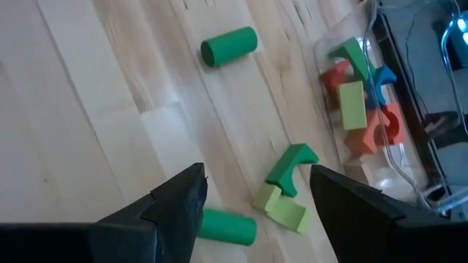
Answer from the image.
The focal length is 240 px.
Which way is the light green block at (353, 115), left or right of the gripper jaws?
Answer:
Right, that's it.
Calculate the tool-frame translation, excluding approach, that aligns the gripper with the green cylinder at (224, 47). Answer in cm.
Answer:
Shift 2.5 centimetres to the left and 5.2 centimetres up.
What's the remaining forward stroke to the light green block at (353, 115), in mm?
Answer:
Looks like 204 millimetres.
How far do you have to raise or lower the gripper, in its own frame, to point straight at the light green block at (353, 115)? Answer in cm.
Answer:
Move the gripper 3.3 centimetres down.
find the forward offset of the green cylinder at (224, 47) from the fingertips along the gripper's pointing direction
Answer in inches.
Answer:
6.9 inches forward.
